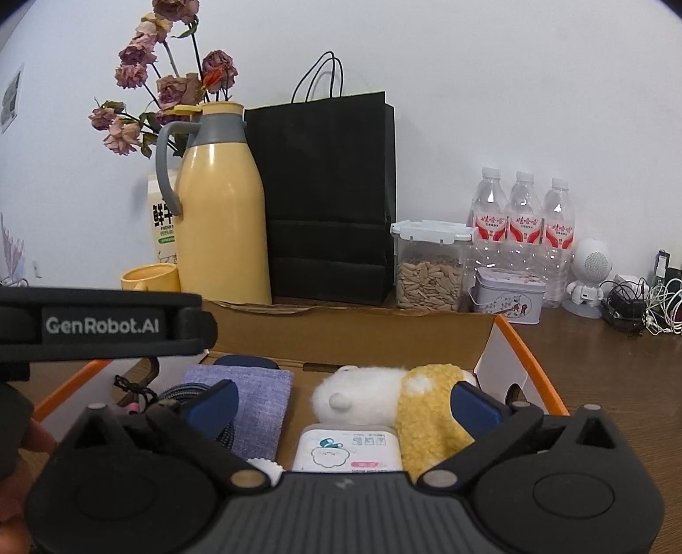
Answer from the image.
nearer the camera, the surface at (196, 208) or the surface at (289, 351): the surface at (289, 351)
the surface at (289, 351) → the surface at (367, 458) length: 19.4 cm
shallower of the surface at (582, 78) and the surface at (158, 129): the surface at (582, 78)
lens-to-surface at (367, 458) distance: 14.7 cm
straight-line distance the surface at (158, 129) to the surface at (569, 201): 76.4 cm
